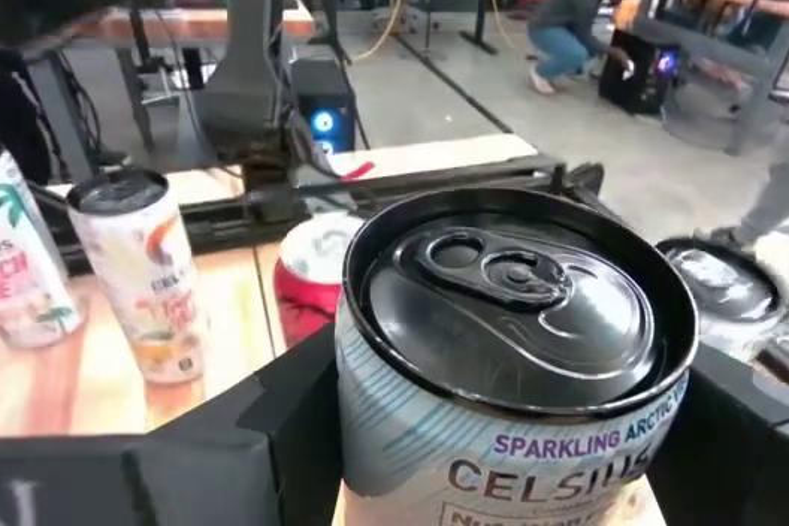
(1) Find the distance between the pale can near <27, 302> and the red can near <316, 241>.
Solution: around 276 mm
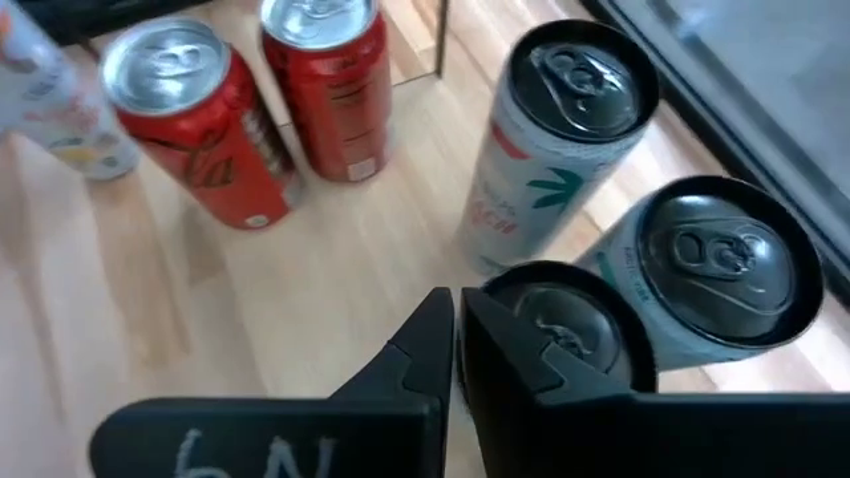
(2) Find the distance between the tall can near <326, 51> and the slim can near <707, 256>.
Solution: around 172 mm
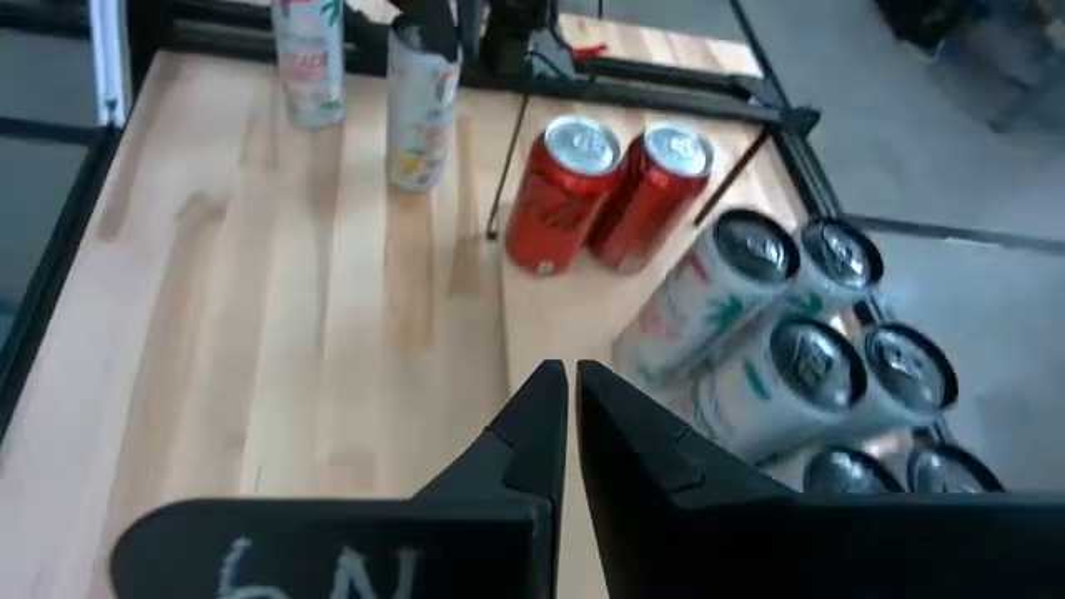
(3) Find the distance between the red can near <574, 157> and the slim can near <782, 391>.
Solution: around 193 mm
